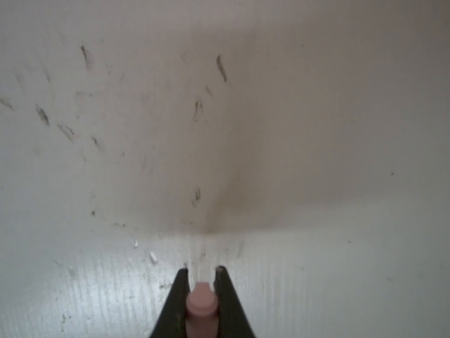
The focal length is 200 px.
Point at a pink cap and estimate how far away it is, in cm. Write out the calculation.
Pixel: (201, 298)
Edge pixels: (187, 315), (217, 315)
Size in pixels = 217 - 187 = 30 px
Actual size ≈ 1.0 cm
Depth = focal length × actual size / size in pixels = 200 × 1.0 / 30 = 6.7 cm
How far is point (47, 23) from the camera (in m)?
0.102
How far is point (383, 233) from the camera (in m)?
0.125
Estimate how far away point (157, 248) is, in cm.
11.8
